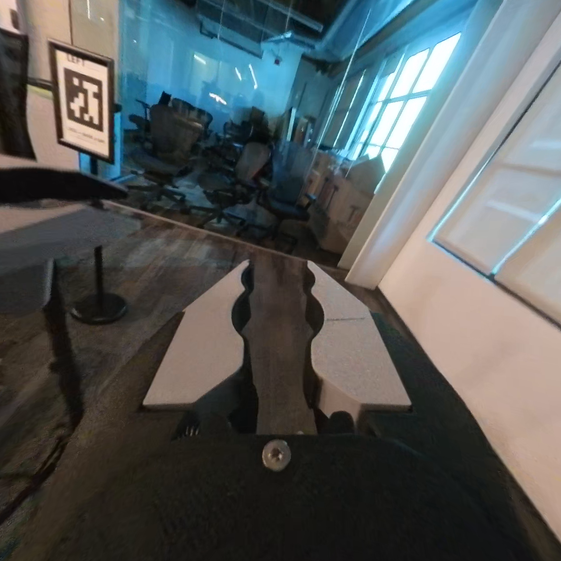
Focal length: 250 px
For my depth test, please say which of the spot at <54, 399> and the spot at <266, 305> is the farther object.
(a) the spot at <266, 305>
(b) the spot at <54, 399>
=> (a) the spot at <266, 305>
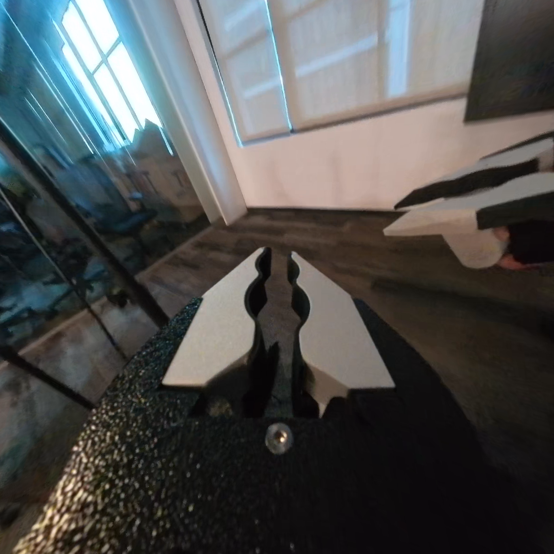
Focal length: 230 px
For my depth test, please say which of the spot at <465, 137> and the spot at <161, 97> is the farther object.
(a) the spot at <465, 137>
(b) the spot at <161, 97>
=> (b) the spot at <161, 97>
